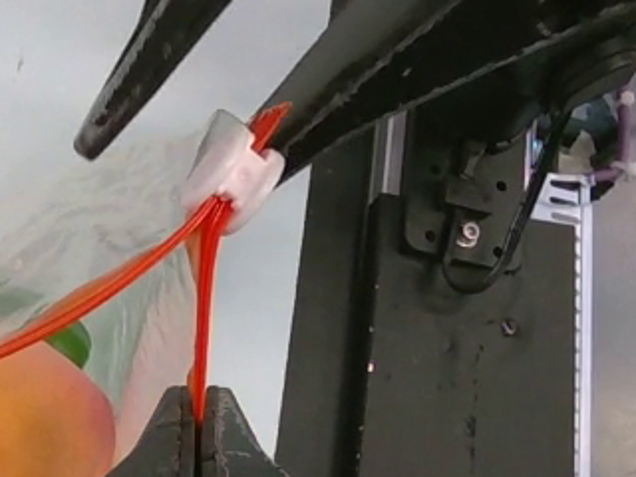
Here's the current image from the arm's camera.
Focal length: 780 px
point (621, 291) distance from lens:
0.471m.
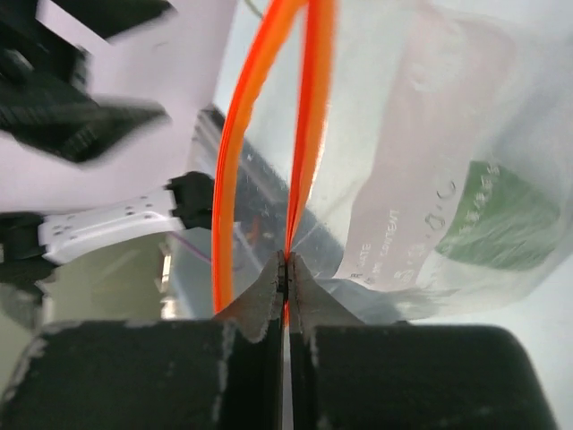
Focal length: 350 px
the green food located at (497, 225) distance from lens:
0.312m.
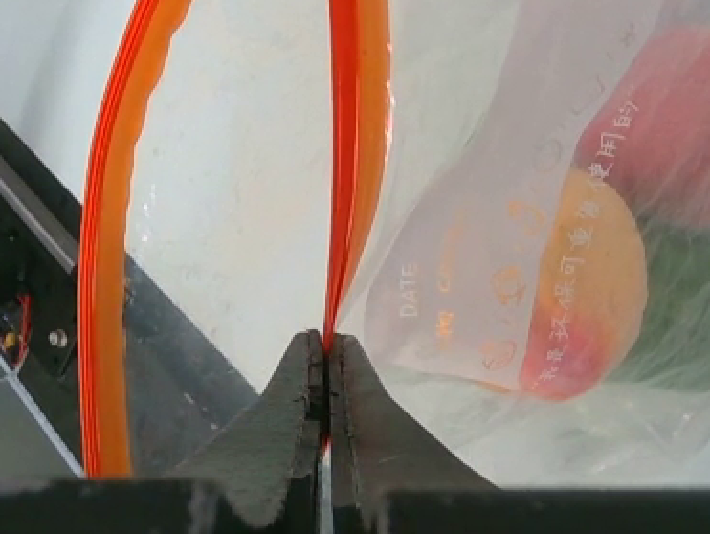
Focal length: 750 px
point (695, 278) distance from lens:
0.296m.
